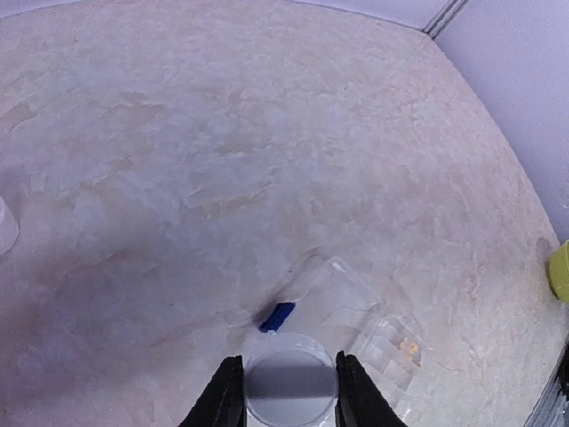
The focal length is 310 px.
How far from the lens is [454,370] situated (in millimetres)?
249

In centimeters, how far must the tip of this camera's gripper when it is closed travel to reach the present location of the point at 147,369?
12.4

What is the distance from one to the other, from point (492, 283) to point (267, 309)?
0.950 ft

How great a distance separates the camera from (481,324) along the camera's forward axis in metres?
0.287

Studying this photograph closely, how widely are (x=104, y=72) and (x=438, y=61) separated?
0.616m

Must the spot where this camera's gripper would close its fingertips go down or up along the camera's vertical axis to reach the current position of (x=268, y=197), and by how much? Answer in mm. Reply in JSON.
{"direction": "up", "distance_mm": 64}

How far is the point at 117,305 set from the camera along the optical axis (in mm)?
178

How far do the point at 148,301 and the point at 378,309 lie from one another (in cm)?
17.9

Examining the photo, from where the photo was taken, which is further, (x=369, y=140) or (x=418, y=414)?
(x=369, y=140)

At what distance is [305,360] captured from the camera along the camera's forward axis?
8.1cm

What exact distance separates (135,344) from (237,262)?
0.092 metres

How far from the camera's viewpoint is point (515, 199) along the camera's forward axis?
0.438 meters

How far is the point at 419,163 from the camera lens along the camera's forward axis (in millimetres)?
356

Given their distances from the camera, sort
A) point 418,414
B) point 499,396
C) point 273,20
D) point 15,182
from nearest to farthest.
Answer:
point 15,182 → point 418,414 → point 499,396 → point 273,20

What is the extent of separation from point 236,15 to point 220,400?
1.406 feet

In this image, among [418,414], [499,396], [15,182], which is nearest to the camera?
[15,182]

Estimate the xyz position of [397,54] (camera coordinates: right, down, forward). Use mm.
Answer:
(198, -280, 482)

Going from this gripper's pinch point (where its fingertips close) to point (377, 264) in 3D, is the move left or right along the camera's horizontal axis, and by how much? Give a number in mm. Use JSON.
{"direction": "right", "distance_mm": 80}

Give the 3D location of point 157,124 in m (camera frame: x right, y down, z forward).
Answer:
(-0.109, -0.077, 0.246)

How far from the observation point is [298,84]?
334 mm

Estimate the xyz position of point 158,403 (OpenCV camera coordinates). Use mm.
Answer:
(-79, 118, 161)

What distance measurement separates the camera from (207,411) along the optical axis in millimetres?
63

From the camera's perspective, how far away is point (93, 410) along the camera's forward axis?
0.142 metres

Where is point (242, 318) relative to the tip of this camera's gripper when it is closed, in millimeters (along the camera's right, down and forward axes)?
(-31, 20, 112)

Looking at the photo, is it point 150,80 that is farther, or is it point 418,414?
point 150,80

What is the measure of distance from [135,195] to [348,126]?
0.230m

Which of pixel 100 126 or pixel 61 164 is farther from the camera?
pixel 100 126
